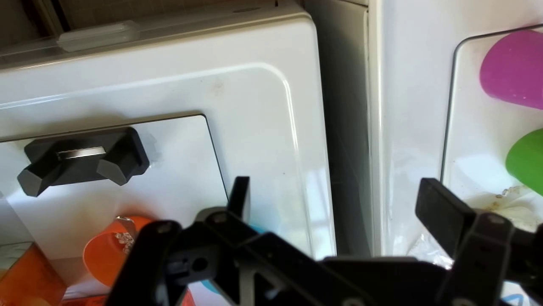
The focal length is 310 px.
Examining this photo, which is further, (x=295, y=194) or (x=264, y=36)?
(x=295, y=194)

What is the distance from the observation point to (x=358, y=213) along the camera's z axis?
1.739 ft

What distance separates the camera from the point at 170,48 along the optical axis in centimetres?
33.7

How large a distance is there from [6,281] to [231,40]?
434 millimetres

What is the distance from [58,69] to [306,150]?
0.30 metres

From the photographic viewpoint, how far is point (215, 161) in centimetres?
39.8

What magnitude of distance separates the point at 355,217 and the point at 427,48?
318 millimetres

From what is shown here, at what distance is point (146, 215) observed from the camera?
0.44m

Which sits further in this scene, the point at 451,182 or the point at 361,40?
the point at 451,182

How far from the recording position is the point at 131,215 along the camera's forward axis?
44.0 centimetres

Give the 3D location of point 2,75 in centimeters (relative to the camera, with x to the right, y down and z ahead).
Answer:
(-30.5, -8.8, 35.0)

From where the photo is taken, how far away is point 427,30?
327mm

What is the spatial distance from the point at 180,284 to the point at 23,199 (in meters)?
0.44

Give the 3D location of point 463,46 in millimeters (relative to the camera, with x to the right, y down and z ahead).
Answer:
(204, -116, 335)

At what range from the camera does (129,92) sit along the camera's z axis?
0.36m

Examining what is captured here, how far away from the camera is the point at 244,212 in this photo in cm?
13.0

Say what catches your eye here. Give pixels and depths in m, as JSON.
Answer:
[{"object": "white board", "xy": [182, 157], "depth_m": 0.395}, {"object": "orange bowl", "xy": [100, 259], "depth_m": 0.427}, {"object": "black handle-like block", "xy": [85, 155], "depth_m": 0.382}]

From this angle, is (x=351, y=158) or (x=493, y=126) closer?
(x=493, y=126)
